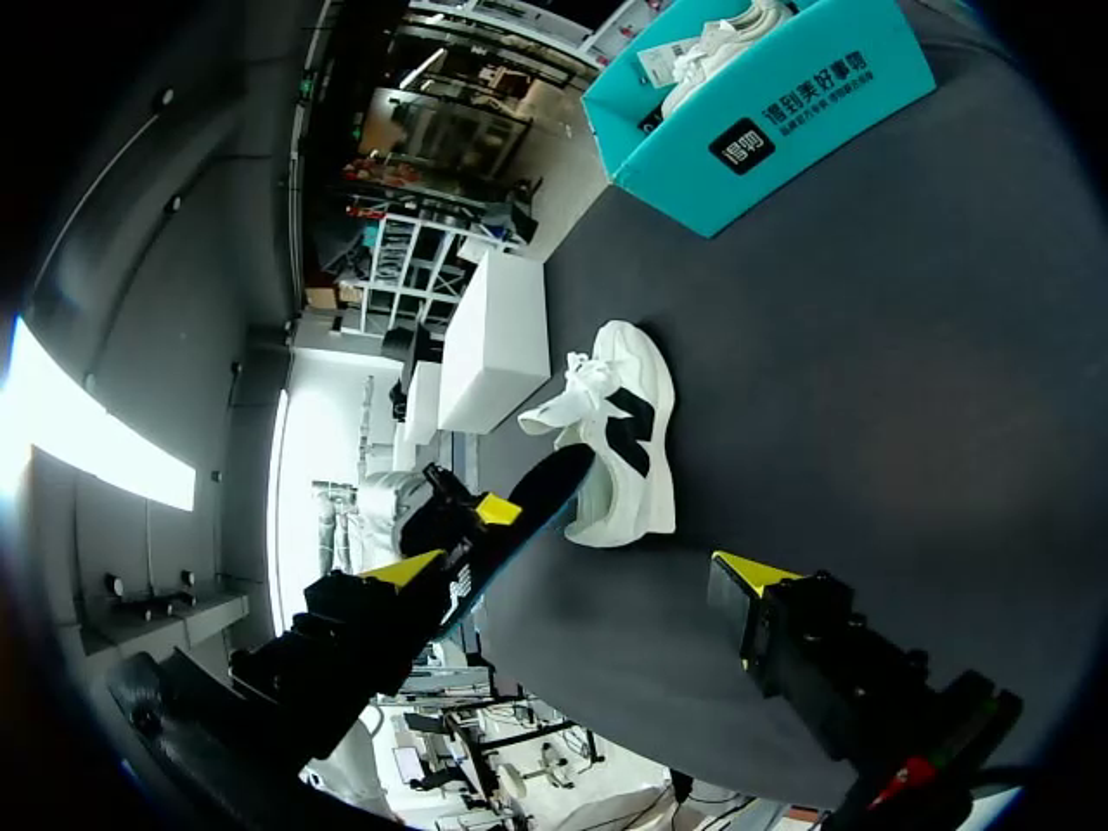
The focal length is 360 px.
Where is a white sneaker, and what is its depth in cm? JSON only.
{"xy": [613, 407], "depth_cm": 40.9}
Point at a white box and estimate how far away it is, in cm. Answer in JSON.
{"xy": [494, 350], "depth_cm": 64.6}
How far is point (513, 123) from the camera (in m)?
3.741
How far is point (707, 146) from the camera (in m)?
0.259
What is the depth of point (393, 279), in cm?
352.2
